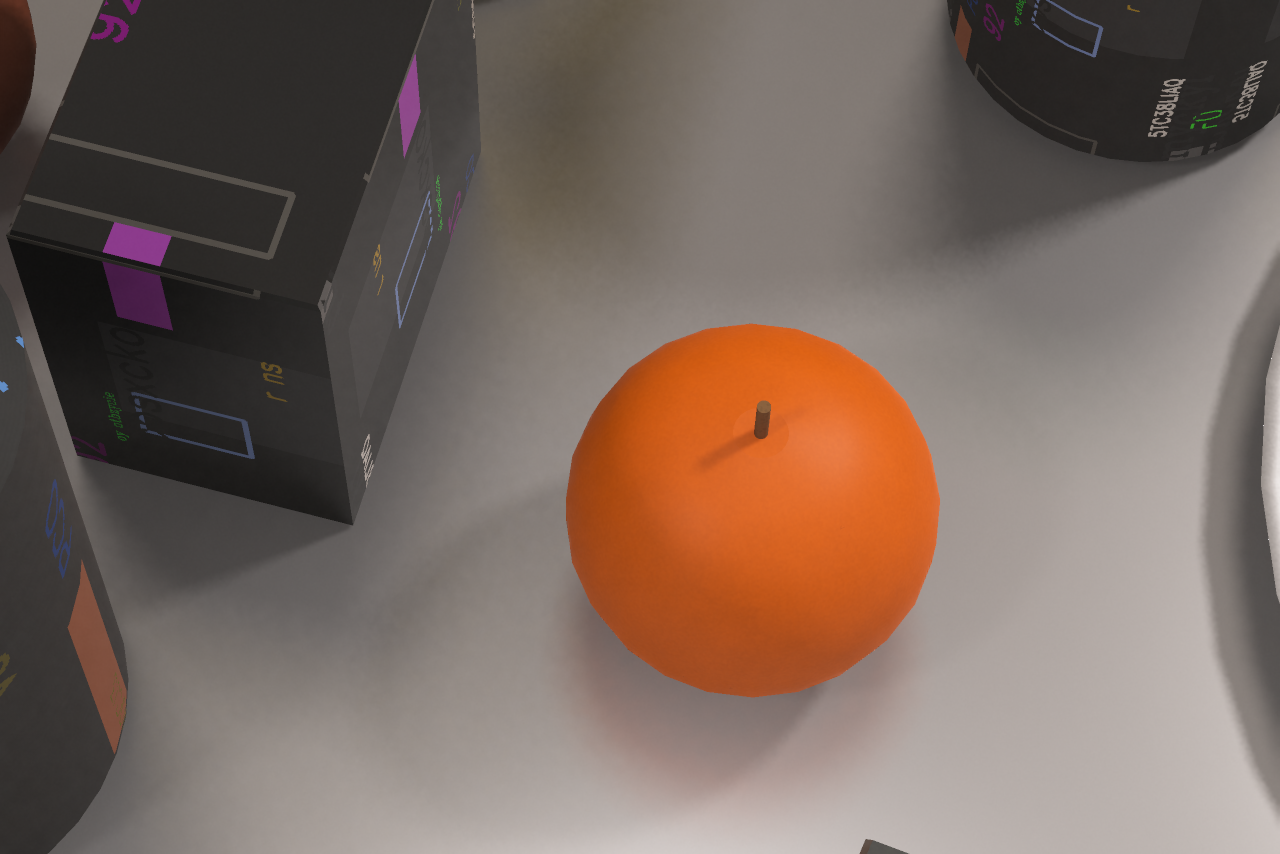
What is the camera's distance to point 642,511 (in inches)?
22.06

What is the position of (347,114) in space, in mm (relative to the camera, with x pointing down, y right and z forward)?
(-55, -52, 558)

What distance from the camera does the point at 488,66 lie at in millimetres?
668

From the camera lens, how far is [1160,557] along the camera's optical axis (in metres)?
0.620

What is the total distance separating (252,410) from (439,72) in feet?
0.238

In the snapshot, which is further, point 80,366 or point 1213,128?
point 1213,128

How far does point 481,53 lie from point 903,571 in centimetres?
16.7

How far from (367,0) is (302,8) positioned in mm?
12

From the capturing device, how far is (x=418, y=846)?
59.1 cm

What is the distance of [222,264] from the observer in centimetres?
54.4

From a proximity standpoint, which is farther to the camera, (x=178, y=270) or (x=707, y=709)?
(x=707, y=709)

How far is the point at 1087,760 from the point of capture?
60.1 cm

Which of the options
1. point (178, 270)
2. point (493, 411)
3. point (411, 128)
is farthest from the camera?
point (493, 411)

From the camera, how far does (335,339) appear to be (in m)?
0.559

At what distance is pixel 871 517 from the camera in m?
0.560

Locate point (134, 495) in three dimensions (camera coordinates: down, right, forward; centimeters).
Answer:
(1.3, -10.0, 62.2)

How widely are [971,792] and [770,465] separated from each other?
0.084 meters
